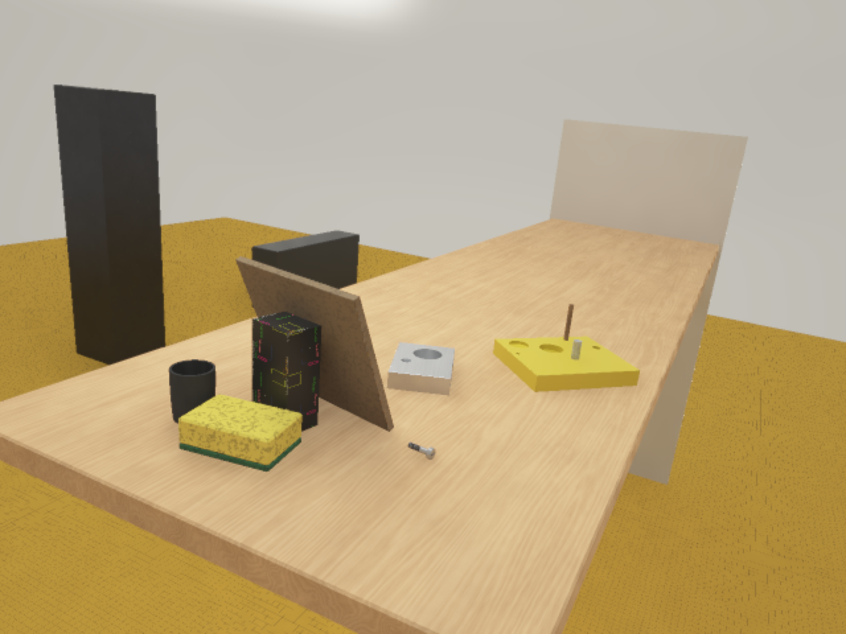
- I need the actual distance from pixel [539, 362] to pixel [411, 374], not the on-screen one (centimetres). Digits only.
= 17.9
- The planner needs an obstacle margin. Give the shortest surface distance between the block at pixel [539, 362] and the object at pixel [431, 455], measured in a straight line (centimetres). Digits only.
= 21.3
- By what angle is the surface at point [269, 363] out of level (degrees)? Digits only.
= 90
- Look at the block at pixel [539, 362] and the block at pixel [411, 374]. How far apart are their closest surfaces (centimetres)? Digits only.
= 7.1
